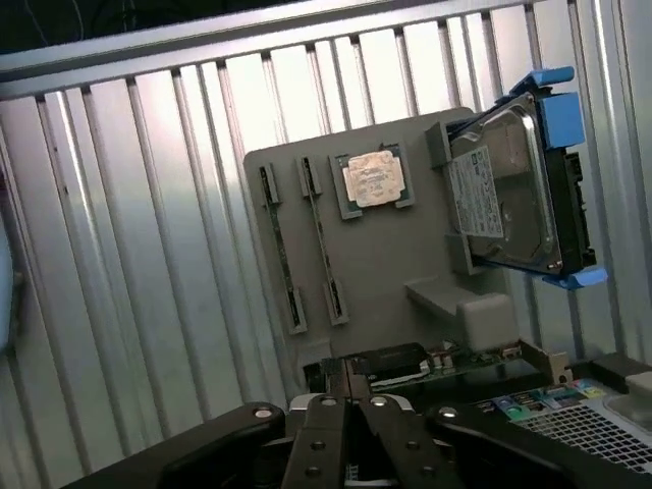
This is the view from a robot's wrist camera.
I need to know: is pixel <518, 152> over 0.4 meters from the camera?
no
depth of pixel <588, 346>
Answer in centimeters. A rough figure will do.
Around 38 centimeters.
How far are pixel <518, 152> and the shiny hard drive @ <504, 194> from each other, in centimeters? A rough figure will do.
About 3 centimeters.
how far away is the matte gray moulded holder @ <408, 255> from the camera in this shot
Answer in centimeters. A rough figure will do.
It's 35 centimeters away.
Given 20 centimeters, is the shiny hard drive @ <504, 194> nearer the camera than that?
no
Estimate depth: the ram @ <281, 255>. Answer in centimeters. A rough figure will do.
Approximately 35 centimeters.
